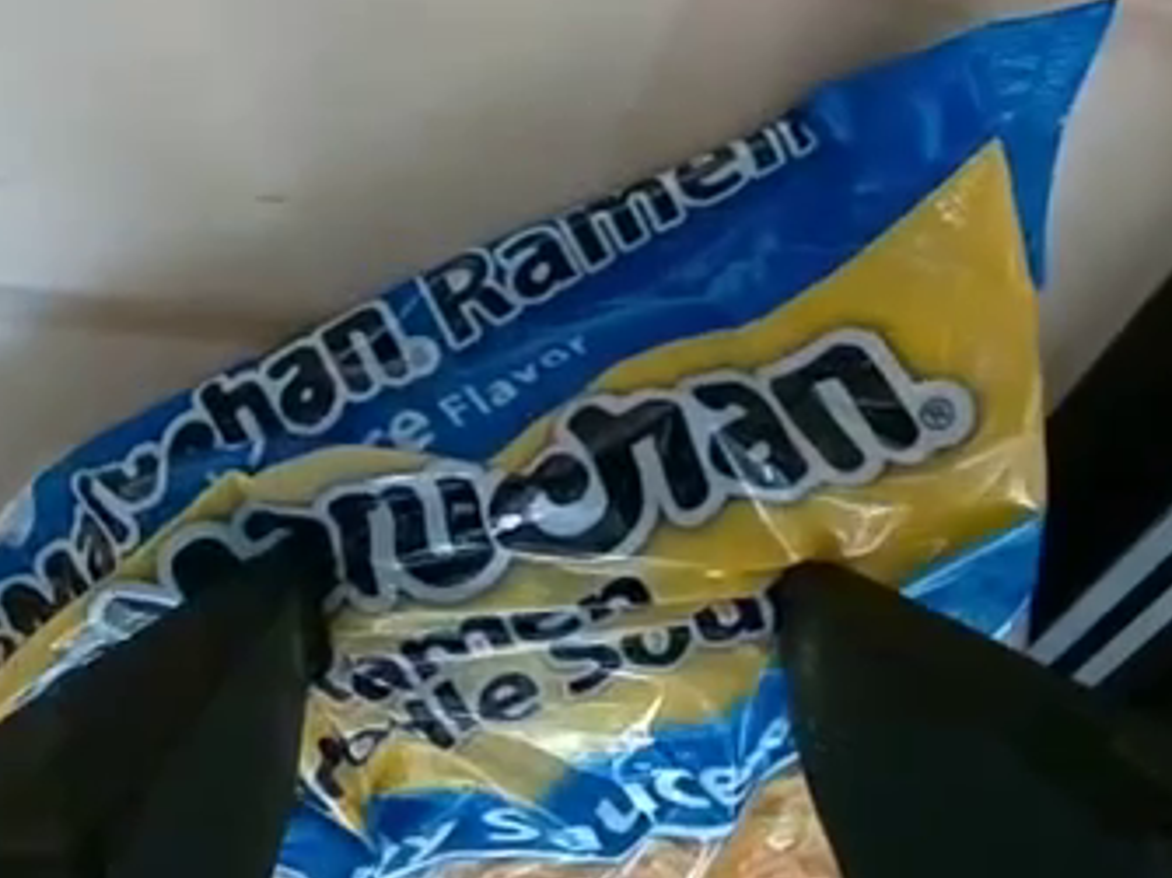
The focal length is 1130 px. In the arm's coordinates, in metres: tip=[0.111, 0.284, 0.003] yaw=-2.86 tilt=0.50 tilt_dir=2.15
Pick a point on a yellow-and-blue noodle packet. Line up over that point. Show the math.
Yellow-and-blue noodle packet: at (530, 477)
Spot straight below the gripper: (538, 601)
Offset right in the picture ~ 0.000 m
Offset up in the picture ~ 0.014 m
Picture right, in the arm's axes = (cos(yaw), sin(yaw)) = (cos(-2.86), sin(-2.86)) = (-0.961, -0.278)
Picture up, in the arm's axes = (-sin(yaw), cos(yaw)) = (0.278, -0.961)
Move = offset right * picture right + offset up * picture up = 0.000 * (-0.961, -0.278) + 0.014 * (0.278, -0.961) = (0.004, -0.013) m
Goal = tip + move = (0.111, 0.284) + (0.004, -0.013) = (0.115, 0.271) m
Distance to move = sqrt(0.004**2 + (-0.013)**2) = 0.014 m
Lined up before the move (within 0.02 m)? 0.014 < 0.02, so yes
